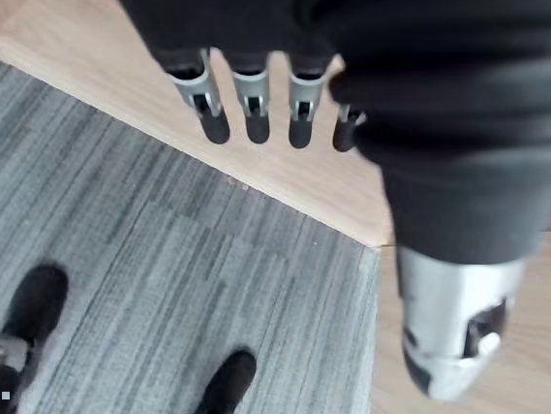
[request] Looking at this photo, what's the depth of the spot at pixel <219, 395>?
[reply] about 540 millimetres
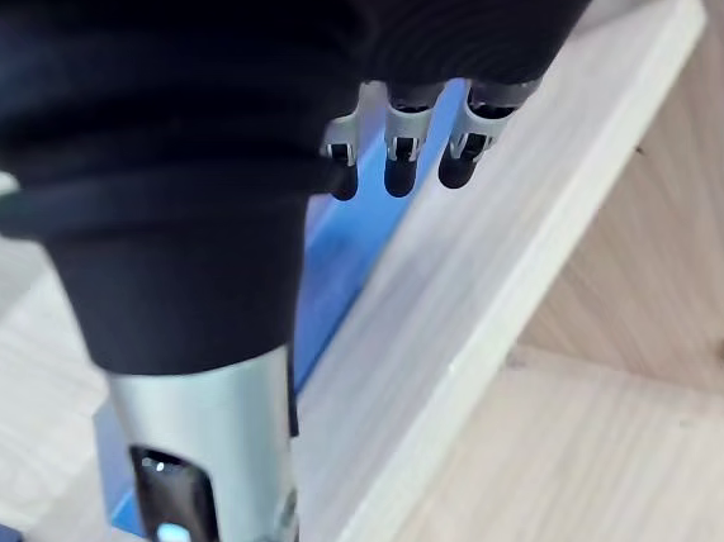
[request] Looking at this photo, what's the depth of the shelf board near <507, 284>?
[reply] about 151 millimetres
